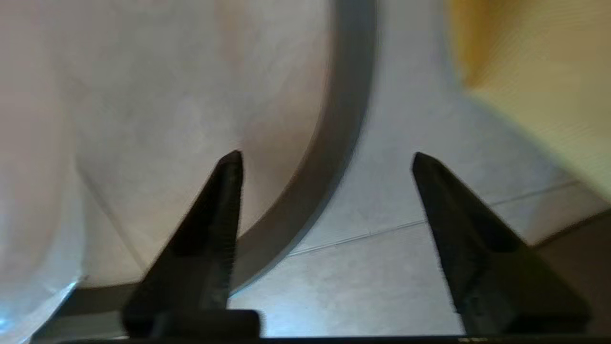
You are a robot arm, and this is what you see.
What is the distance between the camera and the point at (62, 250)?
a: 0.074 metres
b: 0.147 metres
Answer: b
What is the distance between the camera and the point at (460, 270)?
a: 0.252 metres
b: 0.142 metres
c: 0.444 metres
d: 0.081 metres
Answer: d
What is the distance between the camera and the point at (98, 110)?
a: 0.580 metres
b: 0.264 metres
c: 0.120 metres
d: 0.055 metres
Answer: c
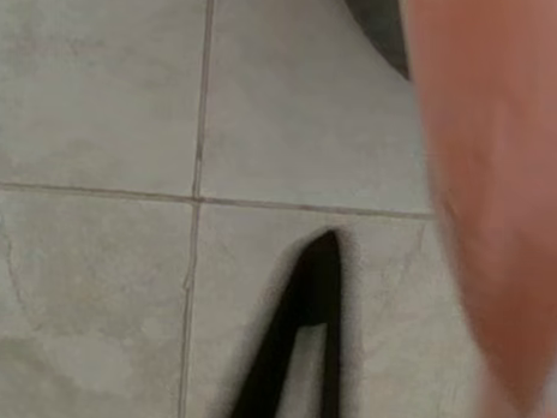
What is the distance between the camera and the point at (208, 270)?
a: 0.106 metres
b: 0.781 metres
c: 0.206 metres
d: 0.401 metres
Answer: d
What is the distance between the camera and the point at (109, 287)?
a: 0.398 metres
b: 0.207 metres
Answer: a
What is the distance between the camera and the point at (179, 197)?
a: 0.392 metres
b: 0.220 metres
Answer: a
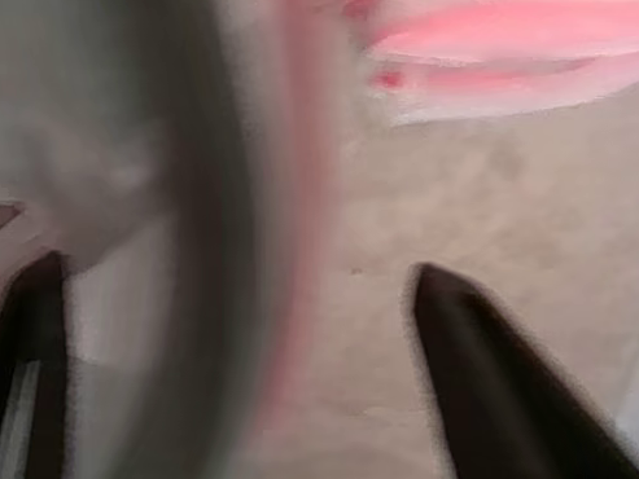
What is the distance between the camera and the point at (428, 190)?
a: 0.452 metres
b: 0.297 metres
Answer: a
What is the distance between the camera and the point at (581, 228)?
a: 0.493 metres
b: 0.704 metres
Answer: a
What is the distance between the camera and the point at (395, 407)?
a: 0.948 metres
b: 0.530 metres
Answer: b
